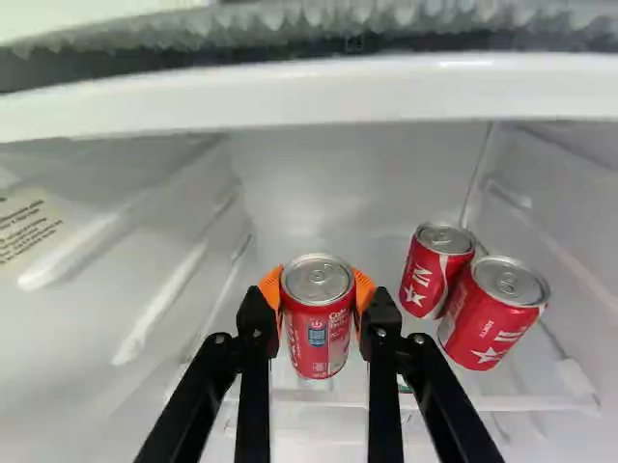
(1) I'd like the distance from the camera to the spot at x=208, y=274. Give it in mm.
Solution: About 282mm.
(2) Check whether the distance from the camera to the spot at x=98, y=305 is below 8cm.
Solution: Nope.
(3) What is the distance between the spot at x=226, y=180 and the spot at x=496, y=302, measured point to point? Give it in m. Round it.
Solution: About 0.34m.
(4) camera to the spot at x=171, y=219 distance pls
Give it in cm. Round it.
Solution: About 22cm.
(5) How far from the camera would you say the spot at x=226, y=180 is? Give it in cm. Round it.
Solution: About 33cm.
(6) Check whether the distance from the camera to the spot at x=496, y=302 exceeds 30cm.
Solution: Nope.
